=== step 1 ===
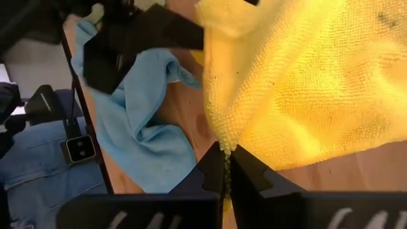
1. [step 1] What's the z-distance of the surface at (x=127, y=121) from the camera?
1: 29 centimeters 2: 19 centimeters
1
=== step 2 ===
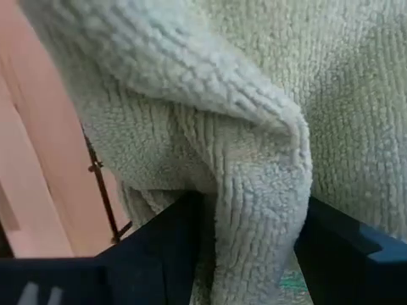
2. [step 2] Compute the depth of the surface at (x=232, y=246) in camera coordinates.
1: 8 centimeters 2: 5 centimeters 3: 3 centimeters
1
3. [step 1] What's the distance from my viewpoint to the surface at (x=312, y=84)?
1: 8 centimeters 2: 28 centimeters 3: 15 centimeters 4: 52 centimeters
3
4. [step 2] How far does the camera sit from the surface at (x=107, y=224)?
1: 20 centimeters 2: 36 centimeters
1
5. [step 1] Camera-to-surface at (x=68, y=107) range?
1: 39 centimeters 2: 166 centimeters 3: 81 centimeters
1
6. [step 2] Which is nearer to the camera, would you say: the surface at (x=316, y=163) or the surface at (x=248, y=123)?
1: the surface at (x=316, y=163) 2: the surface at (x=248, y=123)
2
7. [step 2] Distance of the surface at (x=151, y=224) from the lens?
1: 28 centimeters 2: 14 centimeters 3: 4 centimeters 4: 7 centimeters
4
